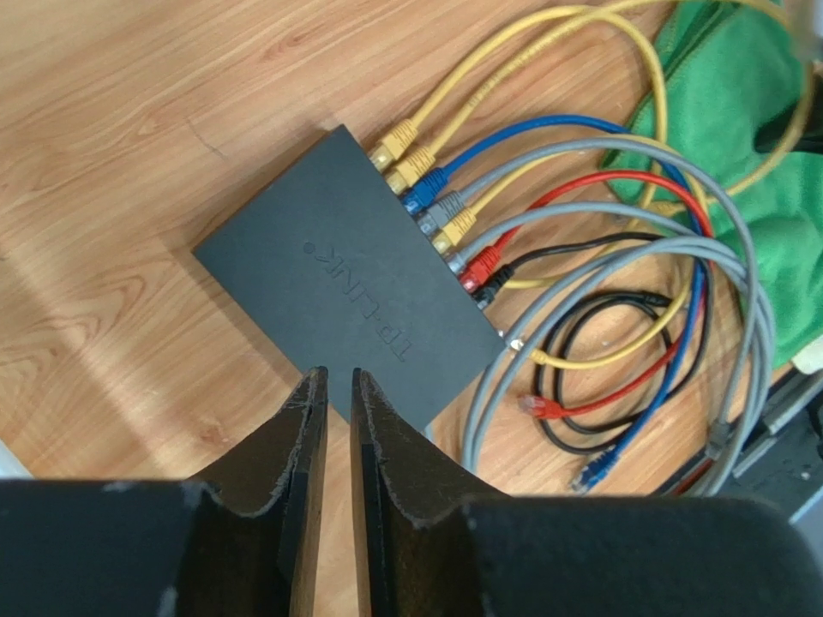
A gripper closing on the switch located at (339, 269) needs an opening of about 10.0 cm.
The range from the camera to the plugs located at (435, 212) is 31.2 cm.
